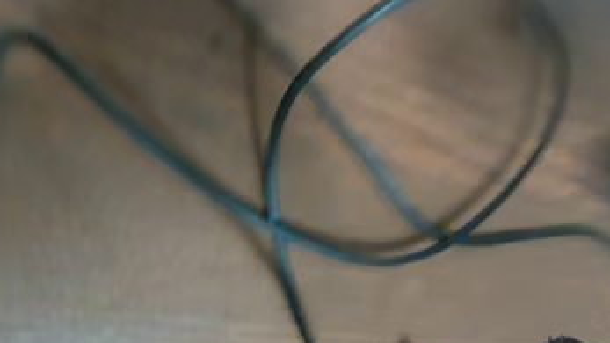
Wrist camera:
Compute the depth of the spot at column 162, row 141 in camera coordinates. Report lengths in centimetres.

Estimated at 22.3 cm.

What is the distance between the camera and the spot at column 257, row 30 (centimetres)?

Its depth is about 24.9 cm.

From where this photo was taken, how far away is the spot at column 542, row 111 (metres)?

It's 0.336 m away.

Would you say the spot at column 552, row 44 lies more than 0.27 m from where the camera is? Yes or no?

Yes

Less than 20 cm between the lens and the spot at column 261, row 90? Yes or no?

No

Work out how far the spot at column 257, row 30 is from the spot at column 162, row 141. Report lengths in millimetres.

They're about 66 mm apart.

